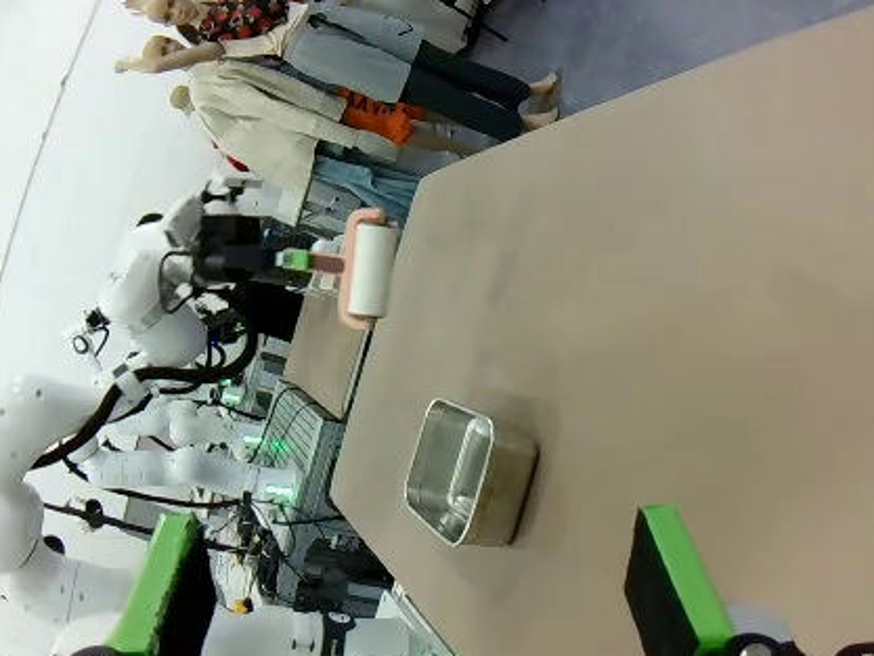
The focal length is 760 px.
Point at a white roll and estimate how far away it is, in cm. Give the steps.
Pixel: (376, 242)
Edge pixels: (363, 314), (377, 225)
Span in pixels = sqrt((377 - 363)^2 + (314 - 225)^2) = 90 px
Physical span ≈ 9.9 cm
Depth = focal length * physical span / span in pixels = 760 * 9.9 / 90 = 83.6 cm
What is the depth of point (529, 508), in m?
0.687
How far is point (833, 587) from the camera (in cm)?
36.3
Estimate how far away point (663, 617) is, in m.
0.114
